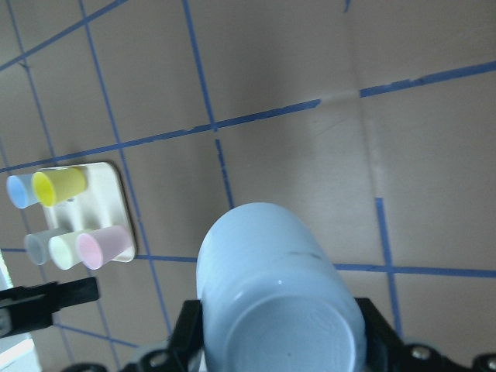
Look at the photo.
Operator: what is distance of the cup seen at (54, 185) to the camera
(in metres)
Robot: About 0.736 m from the camera.
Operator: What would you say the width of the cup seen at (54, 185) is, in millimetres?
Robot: The cup seen at (54, 185): about 66 mm.
